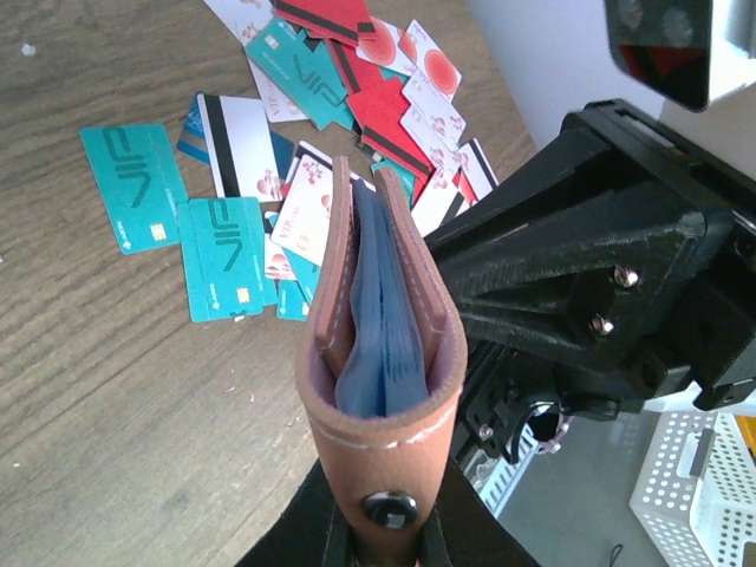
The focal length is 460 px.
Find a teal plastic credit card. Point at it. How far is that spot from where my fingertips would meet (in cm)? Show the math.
Where the fingertips would meet: at (385, 456), depth ≈ 9.5 cm
Teal plastic credit card: at (135, 168), depth ≈ 31.4 cm
Ahead = object depth - fingertip depth = 31.4 - 9.5 = 21.9 cm
Right of the fingertips ≈ -17.0 cm
Down from the fingertips ≈ -11.6 cm
Total distance = √(ahead² + right² + down²) = √(21.9² + (-17.0)² + (-11.6)²) = 30.1 cm
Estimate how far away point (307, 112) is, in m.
0.403
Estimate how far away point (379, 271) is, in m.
0.073
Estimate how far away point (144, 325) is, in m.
0.305
